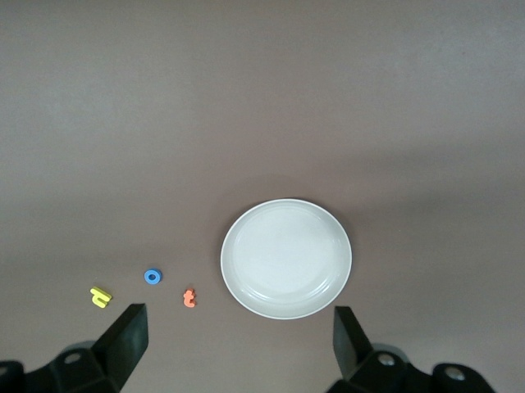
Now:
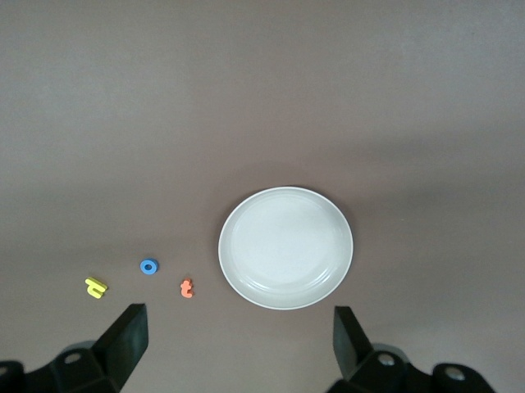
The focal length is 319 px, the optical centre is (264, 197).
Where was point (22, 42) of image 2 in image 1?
[36, 62]
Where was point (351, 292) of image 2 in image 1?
[350, 302]
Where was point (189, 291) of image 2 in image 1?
[191, 301]
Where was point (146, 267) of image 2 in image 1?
[150, 277]
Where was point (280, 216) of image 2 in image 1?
[280, 227]
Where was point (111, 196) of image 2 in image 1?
[117, 208]
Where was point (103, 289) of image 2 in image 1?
[108, 298]
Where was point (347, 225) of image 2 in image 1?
[345, 236]
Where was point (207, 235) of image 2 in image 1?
[209, 245]
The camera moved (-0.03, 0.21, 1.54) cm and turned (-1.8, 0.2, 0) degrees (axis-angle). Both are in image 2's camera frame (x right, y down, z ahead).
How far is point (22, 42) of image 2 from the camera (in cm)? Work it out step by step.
Match in image 1: (36, 62)
Lens distortion: small
With the camera's turn undone = (36, 62) rotated by (1.8, -0.2, 0) degrees = (31, 50)
Parallax in x = 31 - 22 = 9 px, too small to triangulate
Depth ≈ 40.8 cm
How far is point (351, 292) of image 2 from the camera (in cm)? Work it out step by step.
Match in image 1: (350, 302)
Lens distortion: small
With the camera's turn undone = (350, 302) rotated by (1.8, -0.2, 0) degrees = (348, 291)
Parallax in x = 348 - 351 = -3 px, too small to triangulate
Depth ≈ 51.5 cm
